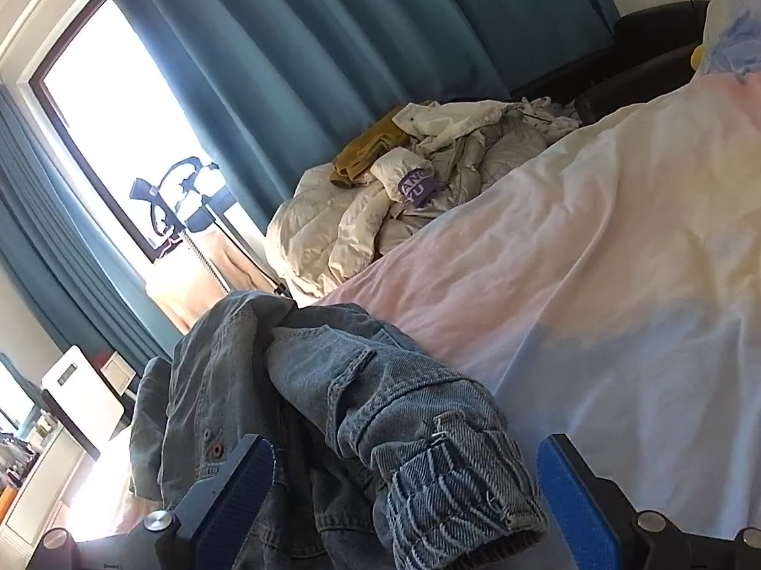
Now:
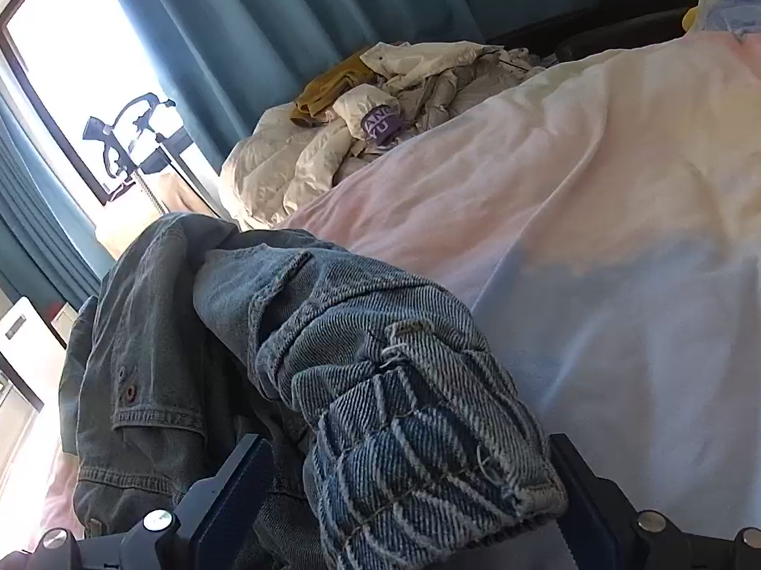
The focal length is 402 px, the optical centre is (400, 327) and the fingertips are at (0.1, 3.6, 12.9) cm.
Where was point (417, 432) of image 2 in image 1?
[453, 483]
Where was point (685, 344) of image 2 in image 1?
[670, 405]
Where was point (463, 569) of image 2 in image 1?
out of view
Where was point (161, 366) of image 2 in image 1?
[246, 431]
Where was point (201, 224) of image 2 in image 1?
[267, 304]
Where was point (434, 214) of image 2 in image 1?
[470, 292]
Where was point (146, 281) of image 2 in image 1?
[225, 356]
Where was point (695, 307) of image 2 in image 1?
[681, 371]
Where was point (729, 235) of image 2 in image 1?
[718, 300]
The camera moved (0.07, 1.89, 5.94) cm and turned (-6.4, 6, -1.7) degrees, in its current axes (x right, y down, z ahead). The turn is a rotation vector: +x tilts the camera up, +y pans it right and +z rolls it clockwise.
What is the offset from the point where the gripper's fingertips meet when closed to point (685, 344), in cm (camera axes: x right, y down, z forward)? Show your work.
Match in image 1: (670, 405)
Lens distortion: large, but it has little effect on this depth
With the camera's turn undone = (670, 405) rotated by (6.4, -6, 1.7) degrees = (608, 363)
Shift in x = 608 - 685 = -77 px
Pixels from centre = 608 - 400 = 208 px
Depth = (focal length * move right - pixels from centre * move ahead) / shift = (402 * 0.07 - 208 * 5.94) / (-77) = (28.14 - 1235.52) / (-77) = -1207.38 / (-77) = 15.7 cm
Right of the camera ≈ 13.6 cm
Down from the camera ≈ 0.8 cm
Offset = (right, down, depth) - fingertips = (13.6, 0.8, 15.7) - (0.1, 3.6, 12.9) = (13.5, -2.8, 2.8) cm
Between the fingers? no
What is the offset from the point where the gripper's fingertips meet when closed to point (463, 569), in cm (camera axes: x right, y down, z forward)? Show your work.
Match in image 1: out of view, so can't triangulate
Depth by eye ≈ 13.6 cm
Right of the camera ≈ 2.5 cm
Down from the camera ≈ 9.5 cm
Offset = (right, down, depth) - fingertips = (2.5, 9.5, 13.6) - (0.1, 3.6, 12.9) = (2.4, 5.9, 0.7) cm
Between the fingers? no
